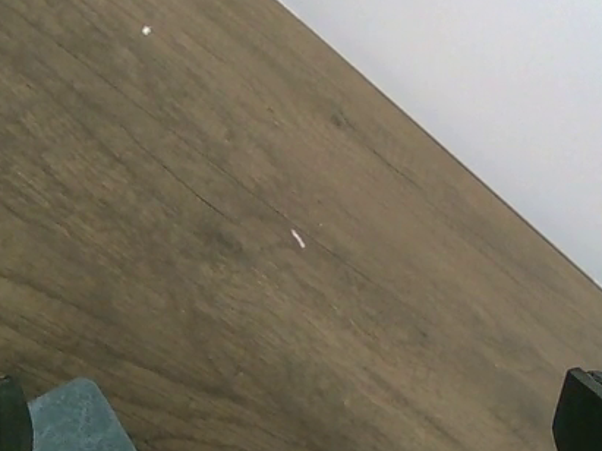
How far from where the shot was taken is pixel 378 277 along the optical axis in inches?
17.01

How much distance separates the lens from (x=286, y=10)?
21.13 inches

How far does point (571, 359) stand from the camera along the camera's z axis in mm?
554

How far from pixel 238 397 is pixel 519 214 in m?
0.472

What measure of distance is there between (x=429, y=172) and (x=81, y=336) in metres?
0.381

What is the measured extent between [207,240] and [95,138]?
0.089 metres

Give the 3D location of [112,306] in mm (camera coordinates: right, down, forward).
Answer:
(-95, 41, 290)

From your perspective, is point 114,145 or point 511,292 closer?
point 114,145

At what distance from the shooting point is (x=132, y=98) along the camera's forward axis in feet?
1.192

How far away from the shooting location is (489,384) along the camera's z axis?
0.455 meters

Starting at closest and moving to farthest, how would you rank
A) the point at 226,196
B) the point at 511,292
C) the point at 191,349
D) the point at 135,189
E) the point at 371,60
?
the point at 191,349
the point at 135,189
the point at 226,196
the point at 511,292
the point at 371,60

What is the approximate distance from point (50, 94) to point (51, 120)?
0.019 meters

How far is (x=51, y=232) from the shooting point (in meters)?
0.288

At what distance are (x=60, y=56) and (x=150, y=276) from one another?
150mm

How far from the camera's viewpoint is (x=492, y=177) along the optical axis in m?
0.644

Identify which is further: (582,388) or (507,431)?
(507,431)

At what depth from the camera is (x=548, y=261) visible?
0.624 m

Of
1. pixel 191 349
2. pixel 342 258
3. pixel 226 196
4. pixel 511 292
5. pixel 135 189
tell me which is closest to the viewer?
pixel 191 349

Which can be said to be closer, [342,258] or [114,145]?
[114,145]

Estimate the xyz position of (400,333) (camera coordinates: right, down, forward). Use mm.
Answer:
(71, 77, 418)

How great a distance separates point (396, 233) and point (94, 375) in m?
0.276

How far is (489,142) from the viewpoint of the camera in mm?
614

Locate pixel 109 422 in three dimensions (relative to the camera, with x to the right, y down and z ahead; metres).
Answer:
(-0.079, 0.080, 0.236)
